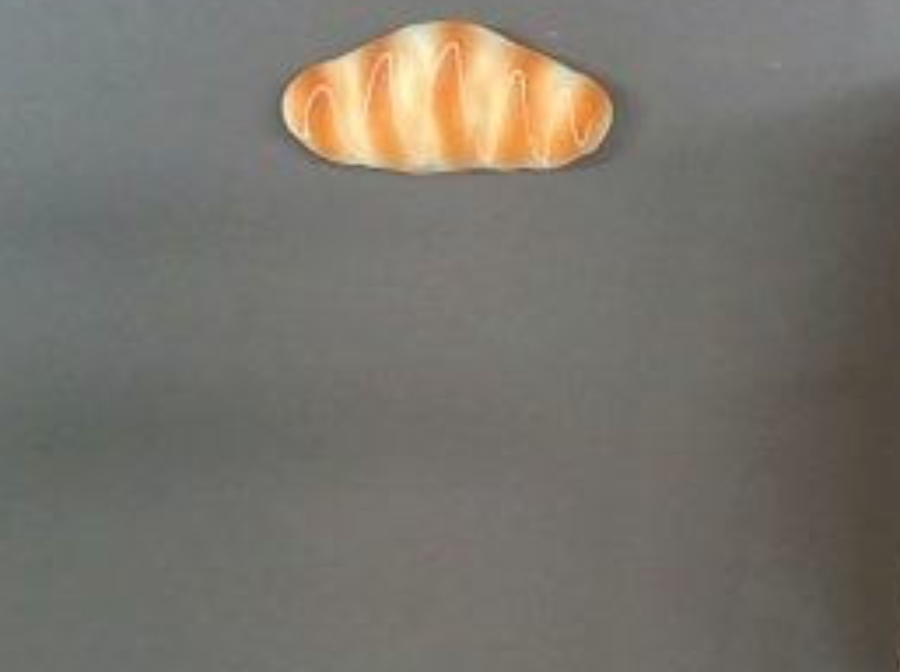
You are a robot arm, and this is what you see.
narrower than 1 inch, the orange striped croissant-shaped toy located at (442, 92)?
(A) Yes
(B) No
B
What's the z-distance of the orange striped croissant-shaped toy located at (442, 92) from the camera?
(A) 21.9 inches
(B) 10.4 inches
A
